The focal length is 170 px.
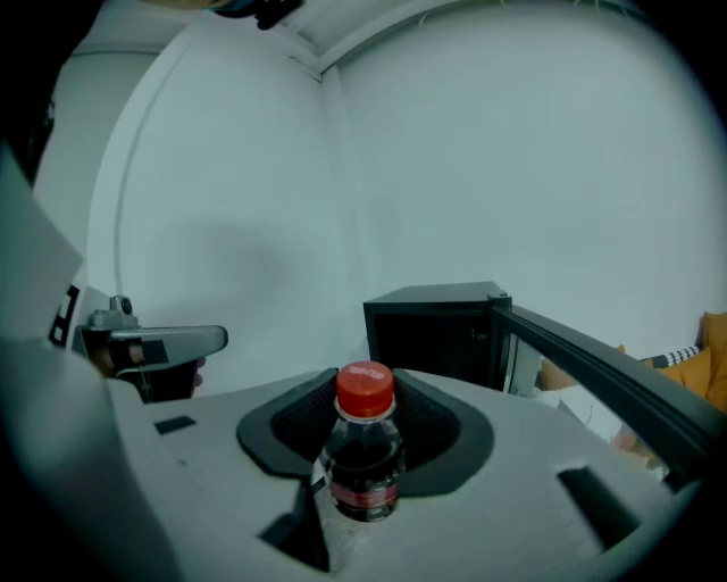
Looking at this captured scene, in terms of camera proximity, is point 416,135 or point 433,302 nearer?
point 433,302

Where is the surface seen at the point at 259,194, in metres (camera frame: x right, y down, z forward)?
(-0.431, -0.379, 0.592)

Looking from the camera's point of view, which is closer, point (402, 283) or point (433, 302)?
point (433, 302)

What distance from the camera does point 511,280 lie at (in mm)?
557

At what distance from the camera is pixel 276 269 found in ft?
2.13

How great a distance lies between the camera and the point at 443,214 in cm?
67.1

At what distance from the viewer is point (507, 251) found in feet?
1.82

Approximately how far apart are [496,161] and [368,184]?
0.62 metres

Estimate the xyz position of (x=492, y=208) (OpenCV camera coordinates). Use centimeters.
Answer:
(51.3, -31.4, 55.8)

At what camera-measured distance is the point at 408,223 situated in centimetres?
76.0

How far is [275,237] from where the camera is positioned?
65.0 centimetres

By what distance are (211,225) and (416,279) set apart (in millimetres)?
843

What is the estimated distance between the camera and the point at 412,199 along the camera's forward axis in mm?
732

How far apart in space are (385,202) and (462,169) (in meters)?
0.39

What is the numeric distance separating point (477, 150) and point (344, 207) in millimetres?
716

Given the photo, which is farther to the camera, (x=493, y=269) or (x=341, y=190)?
(x=341, y=190)

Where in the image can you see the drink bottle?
(365, 455)

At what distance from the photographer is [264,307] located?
1.954 feet
